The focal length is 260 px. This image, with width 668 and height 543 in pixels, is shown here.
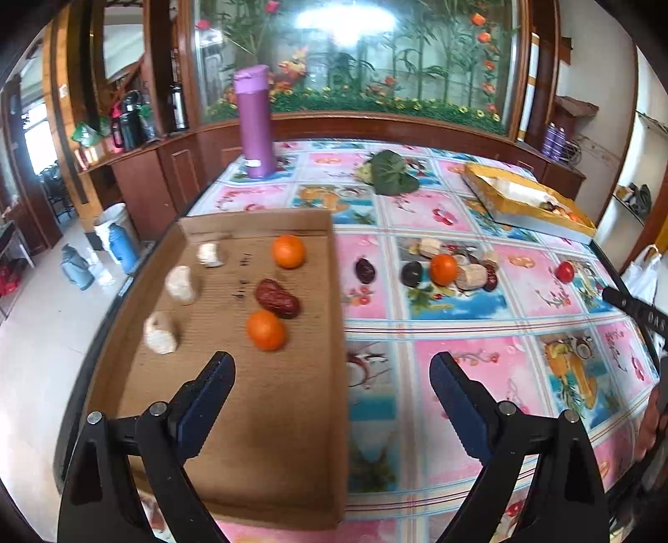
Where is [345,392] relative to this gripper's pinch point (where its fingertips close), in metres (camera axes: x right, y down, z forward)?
(0.008, 0.034, 0.018)

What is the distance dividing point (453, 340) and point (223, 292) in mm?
230

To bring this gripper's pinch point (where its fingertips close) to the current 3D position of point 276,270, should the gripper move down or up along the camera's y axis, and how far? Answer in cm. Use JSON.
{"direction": "up", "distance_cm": 4.6}

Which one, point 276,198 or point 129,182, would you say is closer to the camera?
point 276,198

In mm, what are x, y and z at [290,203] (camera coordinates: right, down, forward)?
(-65, -121, 382)

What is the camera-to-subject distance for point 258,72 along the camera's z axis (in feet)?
1.028

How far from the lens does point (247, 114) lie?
369 millimetres

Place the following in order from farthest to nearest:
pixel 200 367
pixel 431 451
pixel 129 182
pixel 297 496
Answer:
1. pixel 129 182
2. pixel 200 367
3. pixel 431 451
4. pixel 297 496

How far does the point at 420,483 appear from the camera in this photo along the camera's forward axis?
131 millimetres

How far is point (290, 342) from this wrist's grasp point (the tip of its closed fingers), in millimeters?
90

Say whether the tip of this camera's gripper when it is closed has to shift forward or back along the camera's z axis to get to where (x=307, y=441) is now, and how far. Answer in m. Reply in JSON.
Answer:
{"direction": "forward", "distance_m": 0.024}

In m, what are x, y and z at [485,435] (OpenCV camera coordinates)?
(0.046, 0.046, 0.057)

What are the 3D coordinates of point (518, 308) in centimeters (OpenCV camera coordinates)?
(21.4, 3.2, 23.8)

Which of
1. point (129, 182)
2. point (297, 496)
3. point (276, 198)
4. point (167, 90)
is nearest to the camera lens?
point (297, 496)

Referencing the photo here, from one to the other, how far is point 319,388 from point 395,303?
11.2 centimetres

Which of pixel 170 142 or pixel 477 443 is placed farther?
pixel 170 142

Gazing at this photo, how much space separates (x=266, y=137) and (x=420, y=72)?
44.92 inches

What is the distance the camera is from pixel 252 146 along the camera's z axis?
1.359ft

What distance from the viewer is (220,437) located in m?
0.151

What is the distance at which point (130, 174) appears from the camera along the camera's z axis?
1.082m

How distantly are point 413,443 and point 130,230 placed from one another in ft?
6.327

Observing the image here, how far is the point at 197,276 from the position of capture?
26.5 centimetres

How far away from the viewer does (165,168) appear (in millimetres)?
1110

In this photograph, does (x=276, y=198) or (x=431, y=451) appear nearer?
(x=431, y=451)

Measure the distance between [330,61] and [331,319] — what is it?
1.338 m

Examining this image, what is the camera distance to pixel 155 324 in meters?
0.183

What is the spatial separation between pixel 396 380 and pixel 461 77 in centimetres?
154.4
